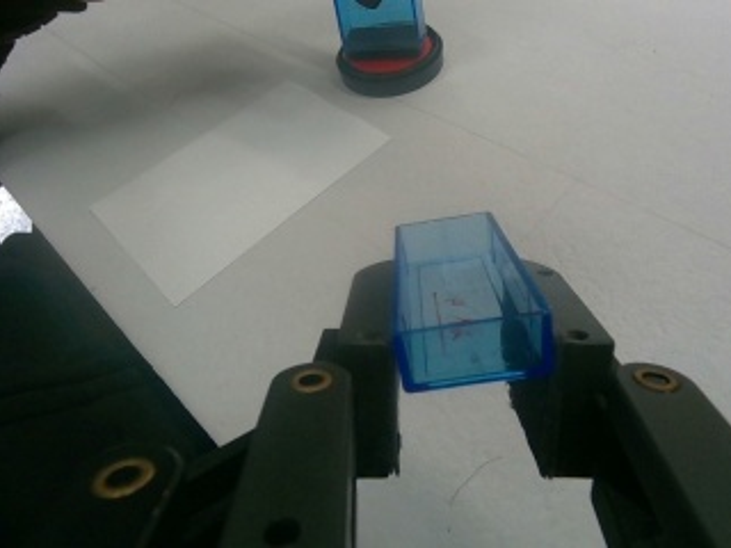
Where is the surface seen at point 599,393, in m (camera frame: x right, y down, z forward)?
(0.036, 0.018, 0.072)

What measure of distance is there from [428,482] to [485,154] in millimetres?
170

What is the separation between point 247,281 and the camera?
24.5 centimetres

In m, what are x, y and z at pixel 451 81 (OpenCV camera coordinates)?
(0.054, -0.121, 0.306)

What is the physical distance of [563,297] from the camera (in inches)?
3.32

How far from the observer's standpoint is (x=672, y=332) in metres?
0.184

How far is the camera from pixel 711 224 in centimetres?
20.7

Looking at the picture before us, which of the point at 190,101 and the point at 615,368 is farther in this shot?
the point at 190,101

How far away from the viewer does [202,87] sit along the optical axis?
0.357 m

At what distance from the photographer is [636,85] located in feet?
0.884

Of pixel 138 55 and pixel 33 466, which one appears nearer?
pixel 33 466

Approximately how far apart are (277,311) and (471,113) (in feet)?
0.524

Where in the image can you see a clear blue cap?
[471, 300]

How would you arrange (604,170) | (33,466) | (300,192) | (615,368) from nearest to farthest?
(615,368) → (33,466) → (604,170) → (300,192)

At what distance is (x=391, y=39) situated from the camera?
0.297 m

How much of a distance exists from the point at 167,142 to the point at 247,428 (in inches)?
8.12

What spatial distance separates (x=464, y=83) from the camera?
0.990 feet

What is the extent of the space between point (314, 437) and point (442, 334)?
27 mm
